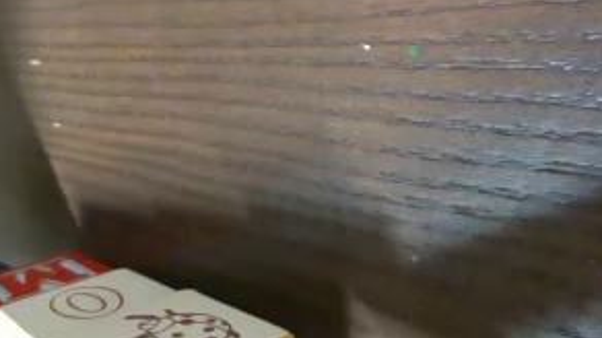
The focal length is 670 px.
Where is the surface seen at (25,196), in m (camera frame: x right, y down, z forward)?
(-0.080, 0.008, 0.187)

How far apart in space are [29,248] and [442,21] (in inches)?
5.83

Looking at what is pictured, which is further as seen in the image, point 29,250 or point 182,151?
point 29,250

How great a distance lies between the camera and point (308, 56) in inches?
4.17

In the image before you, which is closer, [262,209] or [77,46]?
[262,209]

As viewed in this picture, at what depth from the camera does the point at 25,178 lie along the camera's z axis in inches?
7.27

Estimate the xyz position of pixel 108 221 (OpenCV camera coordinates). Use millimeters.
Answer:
(-46, 13, 156)

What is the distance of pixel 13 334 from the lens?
12.1 centimetres

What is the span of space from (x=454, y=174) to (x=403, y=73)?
15 mm

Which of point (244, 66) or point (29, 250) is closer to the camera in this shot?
point (244, 66)

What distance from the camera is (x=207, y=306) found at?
4.67 inches

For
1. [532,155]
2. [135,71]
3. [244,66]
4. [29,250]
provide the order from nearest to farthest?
1. [532,155]
2. [244,66]
3. [135,71]
4. [29,250]

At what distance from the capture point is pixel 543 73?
3.25 inches

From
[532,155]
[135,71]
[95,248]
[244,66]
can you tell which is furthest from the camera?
[95,248]

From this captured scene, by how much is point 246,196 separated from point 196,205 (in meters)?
0.01

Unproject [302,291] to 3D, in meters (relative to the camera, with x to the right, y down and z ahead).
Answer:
(0.000, 0.021, 0.116)

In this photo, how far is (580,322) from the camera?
0.08 m

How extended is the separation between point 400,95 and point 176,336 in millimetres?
52

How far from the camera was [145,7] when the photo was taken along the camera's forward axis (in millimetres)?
132

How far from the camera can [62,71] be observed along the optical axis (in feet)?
0.52

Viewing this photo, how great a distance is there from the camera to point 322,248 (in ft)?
0.36

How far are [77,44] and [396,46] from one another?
0.284ft

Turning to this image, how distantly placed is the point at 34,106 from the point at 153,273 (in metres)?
0.06
